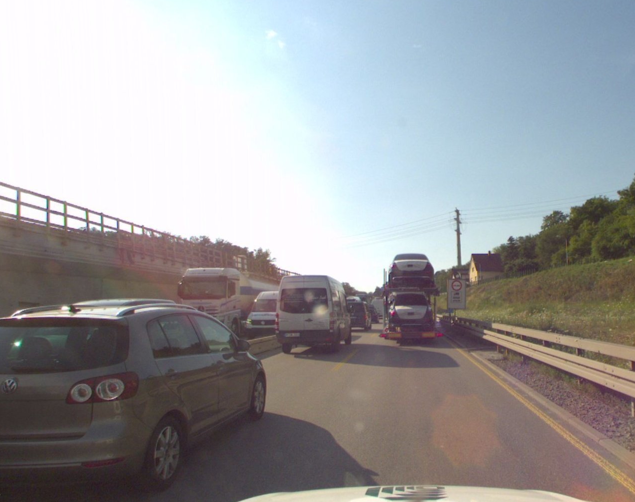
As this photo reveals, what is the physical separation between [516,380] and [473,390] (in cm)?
114

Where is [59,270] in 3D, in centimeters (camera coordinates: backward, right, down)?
(-2543, -1187, 109)

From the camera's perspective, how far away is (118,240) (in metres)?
28.8

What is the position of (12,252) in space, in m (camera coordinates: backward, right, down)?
(-21.97, -11.92, 0.23)

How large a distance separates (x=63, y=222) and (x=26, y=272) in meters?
2.73

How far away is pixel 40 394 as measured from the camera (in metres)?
3.41

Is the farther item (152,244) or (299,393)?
(152,244)

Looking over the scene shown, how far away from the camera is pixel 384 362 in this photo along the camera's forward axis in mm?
12985

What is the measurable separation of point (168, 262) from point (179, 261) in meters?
1.67

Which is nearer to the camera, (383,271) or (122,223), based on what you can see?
(383,271)

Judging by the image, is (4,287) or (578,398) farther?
(4,287)

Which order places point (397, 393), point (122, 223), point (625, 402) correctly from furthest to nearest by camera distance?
1. point (122, 223)
2. point (397, 393)
3. point (625, 402)

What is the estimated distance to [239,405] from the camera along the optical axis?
5939 mm

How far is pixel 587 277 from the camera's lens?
146 ft

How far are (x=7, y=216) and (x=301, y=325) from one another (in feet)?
44.6

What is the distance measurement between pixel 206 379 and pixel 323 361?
910 centimetres

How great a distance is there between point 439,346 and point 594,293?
101 feet

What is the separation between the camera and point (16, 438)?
10.9 feet

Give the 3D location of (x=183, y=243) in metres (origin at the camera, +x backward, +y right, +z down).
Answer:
(-36.52, -9.01, -0.35)

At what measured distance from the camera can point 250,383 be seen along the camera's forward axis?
6.40 m

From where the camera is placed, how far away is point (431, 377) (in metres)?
9.84

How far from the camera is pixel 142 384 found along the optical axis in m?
4.00

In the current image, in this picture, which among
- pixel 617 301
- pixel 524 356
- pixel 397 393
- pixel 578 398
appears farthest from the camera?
pixel 617 301
